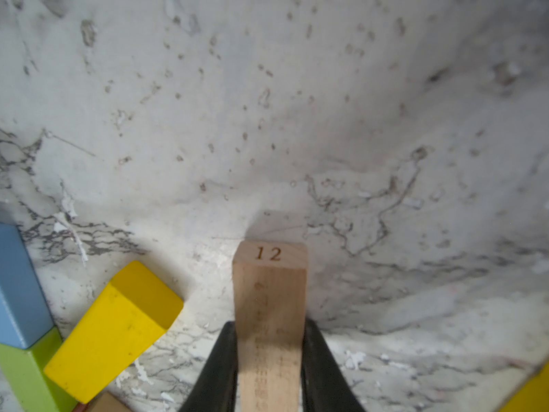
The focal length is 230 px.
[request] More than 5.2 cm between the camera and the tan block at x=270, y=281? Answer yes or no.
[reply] yes
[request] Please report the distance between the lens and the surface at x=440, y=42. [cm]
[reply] Somewhere near 5.9 cm.
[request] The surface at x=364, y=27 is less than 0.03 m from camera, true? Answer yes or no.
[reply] no
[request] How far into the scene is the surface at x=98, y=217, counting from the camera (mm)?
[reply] 95 mm.
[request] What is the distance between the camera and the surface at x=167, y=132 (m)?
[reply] About 0.077 m.
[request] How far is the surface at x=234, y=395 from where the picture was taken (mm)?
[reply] 83 mm, roughly.
